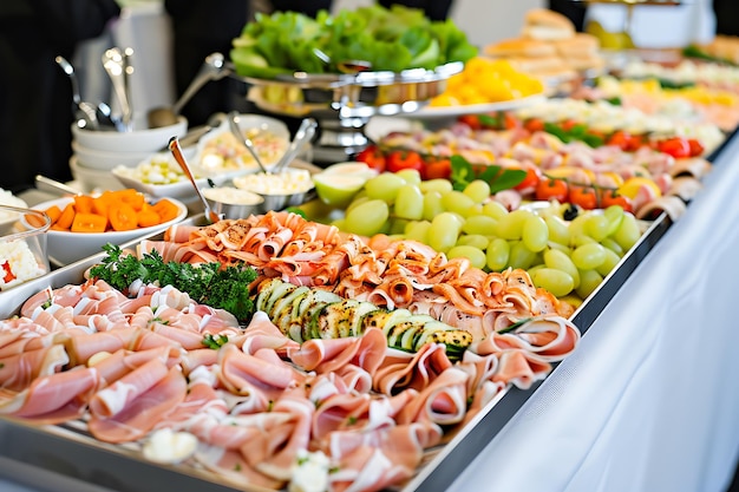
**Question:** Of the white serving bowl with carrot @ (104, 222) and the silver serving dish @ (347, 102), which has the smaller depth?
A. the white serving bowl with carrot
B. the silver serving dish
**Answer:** A. the white serving bowl with carrot

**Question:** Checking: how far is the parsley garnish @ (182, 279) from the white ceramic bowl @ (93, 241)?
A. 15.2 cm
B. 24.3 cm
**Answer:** A. 15.2 cm

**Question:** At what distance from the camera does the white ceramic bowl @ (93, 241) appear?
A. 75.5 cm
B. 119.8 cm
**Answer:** B. 119.8 cm

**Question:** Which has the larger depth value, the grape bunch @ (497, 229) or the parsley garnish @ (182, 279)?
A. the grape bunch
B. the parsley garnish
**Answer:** A. the grape bunch

